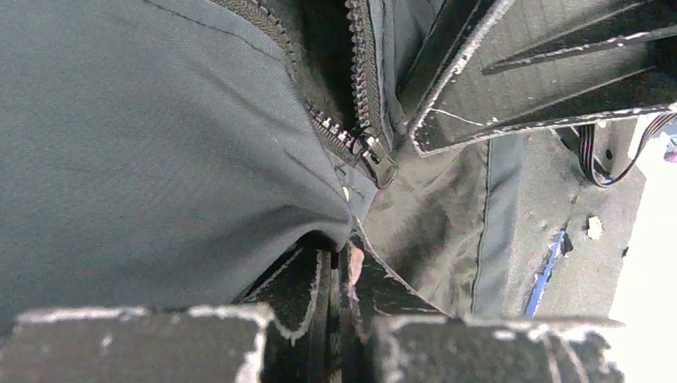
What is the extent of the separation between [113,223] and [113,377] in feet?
0.336

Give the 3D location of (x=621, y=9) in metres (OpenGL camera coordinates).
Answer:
(0.071, 0.046, -0.109)

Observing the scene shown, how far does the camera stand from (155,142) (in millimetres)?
129

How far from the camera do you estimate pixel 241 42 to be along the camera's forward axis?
0.459 ft

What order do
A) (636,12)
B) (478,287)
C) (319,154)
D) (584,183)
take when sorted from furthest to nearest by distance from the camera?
1. (584,183)
2. (478,287)
3. (319,154)
4. (636,12)

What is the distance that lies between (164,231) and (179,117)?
3.3 centimetres

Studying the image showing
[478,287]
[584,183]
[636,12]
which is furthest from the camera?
[584,183]

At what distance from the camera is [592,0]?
0.355ft

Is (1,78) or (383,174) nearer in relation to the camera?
(1,78)

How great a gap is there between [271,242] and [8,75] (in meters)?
0.080

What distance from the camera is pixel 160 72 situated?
0.128m

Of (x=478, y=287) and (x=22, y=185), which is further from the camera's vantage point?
(x=478, y=287)

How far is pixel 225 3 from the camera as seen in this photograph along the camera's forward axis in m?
0.136

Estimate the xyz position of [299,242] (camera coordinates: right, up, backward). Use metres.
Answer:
(-0.011, -0.014, -0.126)

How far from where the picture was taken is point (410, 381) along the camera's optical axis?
0.100 ft

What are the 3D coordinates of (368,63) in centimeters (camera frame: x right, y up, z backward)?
(1.0, 4.5, -15.4)

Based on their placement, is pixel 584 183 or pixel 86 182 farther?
pixel 584 183

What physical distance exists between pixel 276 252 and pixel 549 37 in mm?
96

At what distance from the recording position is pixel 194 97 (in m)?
0.132

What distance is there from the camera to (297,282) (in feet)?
0.303

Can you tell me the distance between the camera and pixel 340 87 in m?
0.161

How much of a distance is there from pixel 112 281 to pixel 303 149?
66 millimetres

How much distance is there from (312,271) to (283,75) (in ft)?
0.241
